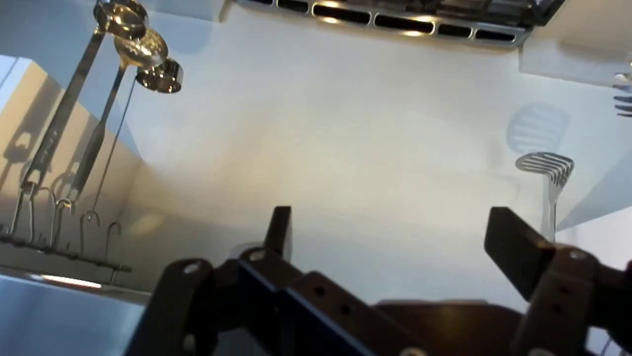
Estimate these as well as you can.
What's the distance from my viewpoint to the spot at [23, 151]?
It's 0.461 m away.
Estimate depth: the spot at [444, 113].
The depth is 0.900 m.
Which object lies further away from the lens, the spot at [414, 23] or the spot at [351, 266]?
The spot at [414, 23] sits farther back.
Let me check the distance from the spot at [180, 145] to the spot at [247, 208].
Around 0.224 m.
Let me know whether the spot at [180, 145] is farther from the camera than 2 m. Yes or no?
no
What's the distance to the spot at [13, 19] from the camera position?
0.902 m or so.
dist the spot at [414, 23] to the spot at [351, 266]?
The distance is about 0.605 m.
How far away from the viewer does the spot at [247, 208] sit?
The spot at [247, 208] sits about 0.812 m away.
